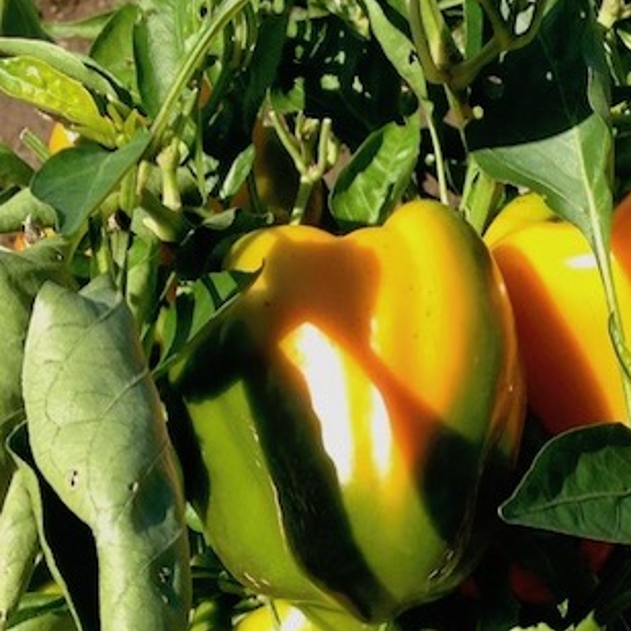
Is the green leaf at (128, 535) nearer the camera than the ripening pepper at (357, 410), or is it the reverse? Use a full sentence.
Of the green leaf at (128, 535) and the ripening pepper at (357, 410), the lower depth value goes to the green leaf.
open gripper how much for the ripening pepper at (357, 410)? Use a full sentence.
In reality, the ripening pepper at (357, 410) is 8.5 cm wide.
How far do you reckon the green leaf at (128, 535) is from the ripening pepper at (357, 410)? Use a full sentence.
Taking depth into account, the green leaf at (128, 535) and the ripening pepper at (357, 410) are 11.0 cm apart.
